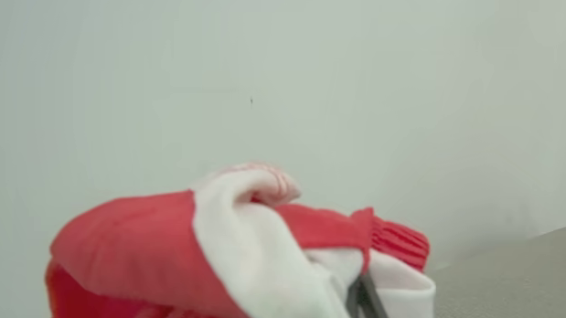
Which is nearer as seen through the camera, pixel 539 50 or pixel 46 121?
pixel 46 121

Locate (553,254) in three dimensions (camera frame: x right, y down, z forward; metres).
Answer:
(0.507, 0.174, 0.778)

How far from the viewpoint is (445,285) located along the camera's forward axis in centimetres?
67.2

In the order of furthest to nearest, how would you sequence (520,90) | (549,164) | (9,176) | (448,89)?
1. (549,164)
2. (520,90)
3. (448,89)
4. (9,176)

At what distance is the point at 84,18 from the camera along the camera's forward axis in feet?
1.896

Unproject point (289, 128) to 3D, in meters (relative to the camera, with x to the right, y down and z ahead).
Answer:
(0.012, -0.049, 0.766)

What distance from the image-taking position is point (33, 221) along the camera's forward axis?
573mm

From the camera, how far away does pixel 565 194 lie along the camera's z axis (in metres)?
1.403

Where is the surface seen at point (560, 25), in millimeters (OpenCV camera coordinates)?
(712, -346, 1155)

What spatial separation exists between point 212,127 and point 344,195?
11.93 inches

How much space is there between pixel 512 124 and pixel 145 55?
0.913m

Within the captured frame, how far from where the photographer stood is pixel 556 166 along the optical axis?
132.3 centimetres

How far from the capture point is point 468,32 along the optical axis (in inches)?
37.92

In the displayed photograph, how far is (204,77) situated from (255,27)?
109 mm

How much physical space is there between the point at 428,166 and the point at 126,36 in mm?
660

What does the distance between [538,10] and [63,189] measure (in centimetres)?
108.4

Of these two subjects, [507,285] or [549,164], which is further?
[549,164]

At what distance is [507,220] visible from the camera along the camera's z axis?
4.003 ft

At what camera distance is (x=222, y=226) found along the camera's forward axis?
0.093m

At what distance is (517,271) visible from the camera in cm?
70.2

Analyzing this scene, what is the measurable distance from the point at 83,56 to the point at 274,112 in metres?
0.283

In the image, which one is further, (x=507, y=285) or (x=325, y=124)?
(x=325, y=124)

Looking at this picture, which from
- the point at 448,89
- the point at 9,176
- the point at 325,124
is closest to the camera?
the point at 9,176
